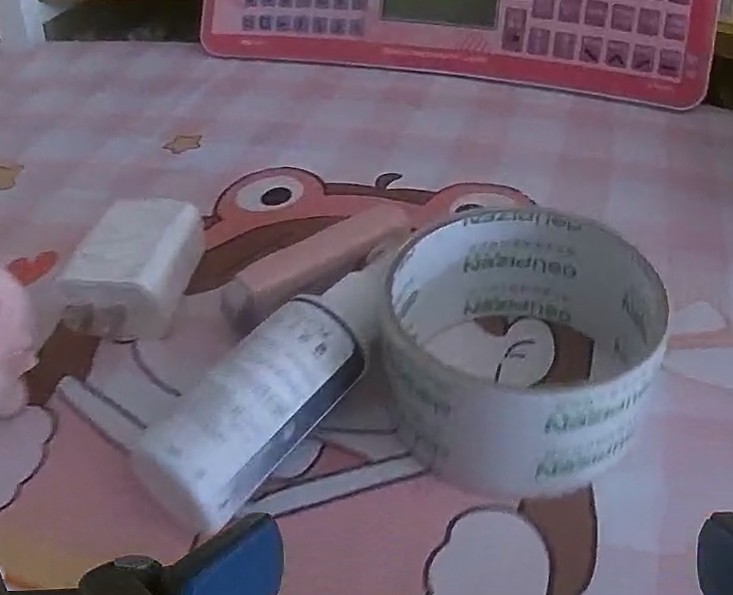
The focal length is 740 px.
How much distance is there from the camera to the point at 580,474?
0.20 meters

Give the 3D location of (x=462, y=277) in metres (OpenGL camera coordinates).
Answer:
(0.031, 0.007, -0.242)

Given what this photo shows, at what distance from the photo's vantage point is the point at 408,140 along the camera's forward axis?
1.187 ft

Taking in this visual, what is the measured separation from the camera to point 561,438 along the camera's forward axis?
0.18 meters

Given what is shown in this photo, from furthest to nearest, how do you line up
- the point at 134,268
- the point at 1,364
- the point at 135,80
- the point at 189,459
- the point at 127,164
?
the point at 135,80, the point at 127,164, the point at 134,268, the point at 1,364, the point at 189,459

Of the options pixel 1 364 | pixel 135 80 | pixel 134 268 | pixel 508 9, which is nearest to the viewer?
pixel 1 364

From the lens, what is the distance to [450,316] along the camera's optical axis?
0.825 feet

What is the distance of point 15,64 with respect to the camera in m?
0.51

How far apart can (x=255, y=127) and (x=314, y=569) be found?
0.26 meters

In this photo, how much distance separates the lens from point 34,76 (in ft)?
1.59

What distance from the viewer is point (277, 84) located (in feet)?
1.39

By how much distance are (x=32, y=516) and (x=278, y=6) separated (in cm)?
34.1

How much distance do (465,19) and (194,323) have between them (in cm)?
24.7

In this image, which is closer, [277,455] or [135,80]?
[277,455]

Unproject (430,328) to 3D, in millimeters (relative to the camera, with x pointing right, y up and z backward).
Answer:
(21, -10, -250)

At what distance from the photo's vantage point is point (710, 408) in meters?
0.22

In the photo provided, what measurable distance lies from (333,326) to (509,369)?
0.204 feet

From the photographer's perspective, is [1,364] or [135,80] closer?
[1,364]

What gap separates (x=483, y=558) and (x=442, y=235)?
0.10 m

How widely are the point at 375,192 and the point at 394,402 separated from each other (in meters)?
0.14

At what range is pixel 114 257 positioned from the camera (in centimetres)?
26.0

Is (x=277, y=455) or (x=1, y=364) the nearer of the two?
(x=277, y=455)

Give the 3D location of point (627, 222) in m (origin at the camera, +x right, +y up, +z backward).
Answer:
(0.110, 0.033, -0.302)
